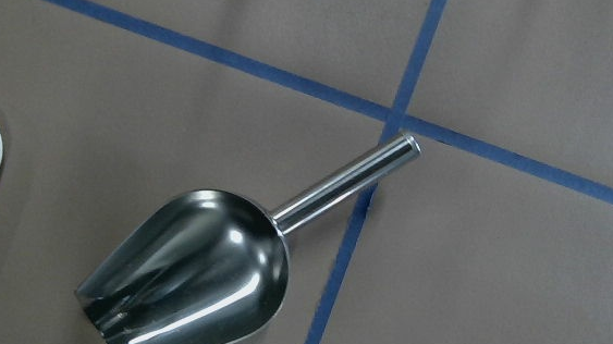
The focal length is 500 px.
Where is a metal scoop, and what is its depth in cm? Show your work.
Location: (195, 281)
Edge pixels: (105, 338), (410, 134)
Apparent span = √((410 - 105)² + (338 - 134)²) = 367 px
Physical span ≈ 23.5 cm
Distance from the camera = focal length × physical span / apparent span = 500 × 23.5 / 367 = 32.0 cm
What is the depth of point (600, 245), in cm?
33.7
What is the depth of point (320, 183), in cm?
32.9
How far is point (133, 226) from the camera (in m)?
0.336
